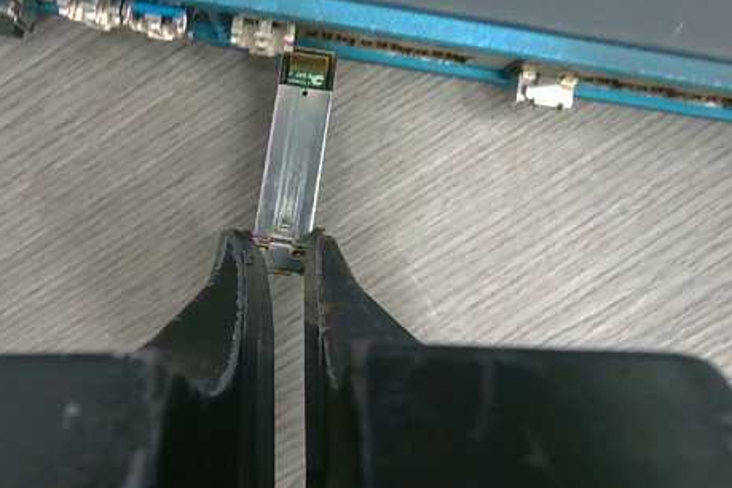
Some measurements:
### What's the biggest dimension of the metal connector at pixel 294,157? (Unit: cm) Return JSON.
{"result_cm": 5.4}

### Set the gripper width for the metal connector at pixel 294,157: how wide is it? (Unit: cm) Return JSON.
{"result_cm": 1.3}

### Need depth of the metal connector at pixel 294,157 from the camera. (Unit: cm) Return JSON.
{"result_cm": 15.2}

